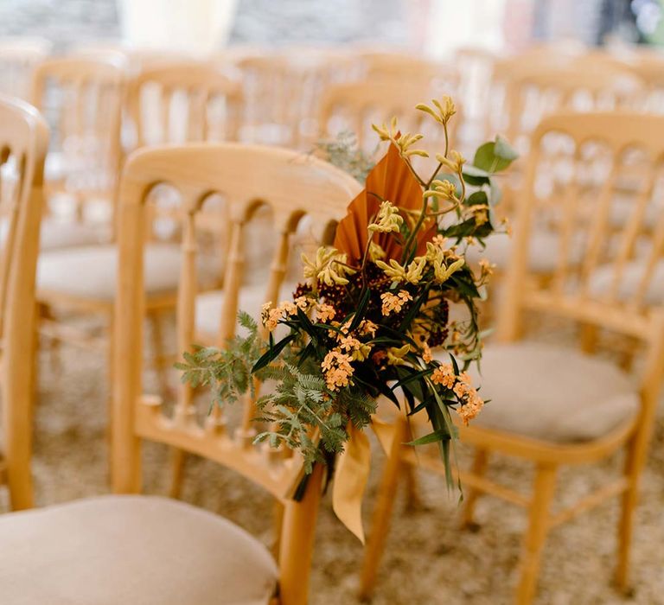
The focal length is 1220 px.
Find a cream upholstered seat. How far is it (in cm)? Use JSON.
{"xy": [105, 270], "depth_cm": 252.9}
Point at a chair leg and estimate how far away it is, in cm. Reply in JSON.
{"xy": [382, 513], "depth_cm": 218.1}
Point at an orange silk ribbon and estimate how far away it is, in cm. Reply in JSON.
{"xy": [356, 474], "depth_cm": 138.5}
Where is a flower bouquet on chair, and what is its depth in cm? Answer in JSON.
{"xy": [377, 312], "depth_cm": 133.3}
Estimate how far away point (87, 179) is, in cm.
327.3
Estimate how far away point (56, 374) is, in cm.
311.1
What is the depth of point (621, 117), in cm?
214.4
